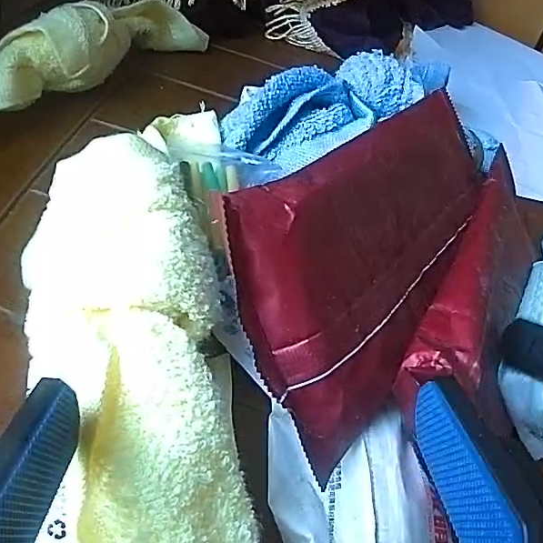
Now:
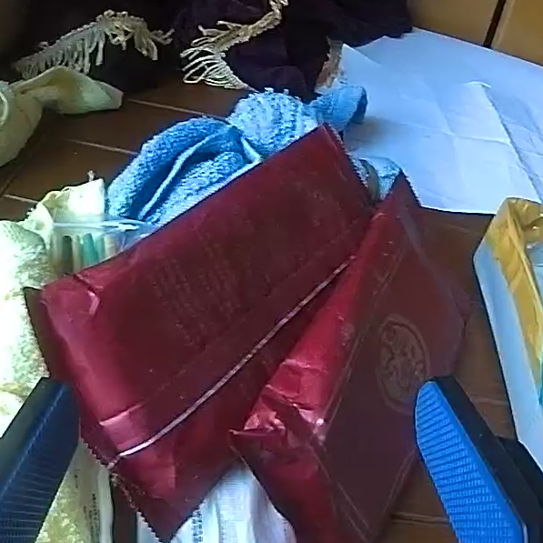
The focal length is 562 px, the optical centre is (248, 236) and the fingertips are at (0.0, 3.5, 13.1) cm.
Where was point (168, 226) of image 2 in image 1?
[335, 156]
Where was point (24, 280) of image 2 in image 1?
[167, 194]
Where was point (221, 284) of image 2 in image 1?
[384, 220]
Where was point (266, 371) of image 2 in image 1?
[415, 314]
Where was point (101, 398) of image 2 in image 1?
[282, 324]
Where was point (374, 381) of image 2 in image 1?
[496, 337]
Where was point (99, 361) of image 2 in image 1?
[287, 282]
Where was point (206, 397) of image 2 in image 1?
[375, 331]
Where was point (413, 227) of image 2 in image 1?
[513, 200]
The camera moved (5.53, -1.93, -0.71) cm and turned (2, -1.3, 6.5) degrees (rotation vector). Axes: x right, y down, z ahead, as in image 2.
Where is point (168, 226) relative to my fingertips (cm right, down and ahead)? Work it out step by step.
In image 1: (335, 156)
Lens distortion: small
Without the rotation = (335, 156) rotated by (-2, 1.3, -6.5) degrees = (339, 166)
Parallax in x = 339 - 168 = 171 px
Pixels from centre = 339 - 248 = 91 px
Depth = (focal length * move right - pixels from centre * move ahead) / parallax = (562 * 5.53 - 91 * (-0.71)) / 171 = (3107.86 - (-64.61)) / 171 = 3172.47 / 171 = 18.6 cm
Right of the camera = (x - centre x) * depth / focal length = (168 - 248) * 18.6 / 562 = -2.6 cm
Down from the camera = (y - centre y) * depth / focal length = (226 - 236) * 18.6 / 562 = -0.3 cm
Offset = (right, down, depth) - fingertips = (-2.6, -0.3, 18.6) - (0.0, 3.5, 13.1) = (-2.6, -3.8, 5.5) cm
Between the fingers? no
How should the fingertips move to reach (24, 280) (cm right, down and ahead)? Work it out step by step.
In image 1: (167, 194)
Lens distortion: too large to triangulate
Depth ~ 18.4 cm
Right of the camera ~ -7.8 cm
Down from the camera ~ 1.5 cm
Offset = (right, down, depth) - fingertips = (-7.8, 1.5, 18.4) - (0.0, 3.5, 13.1) = (-7.8, -2.0, 5.3) cm
Between the fingers? no
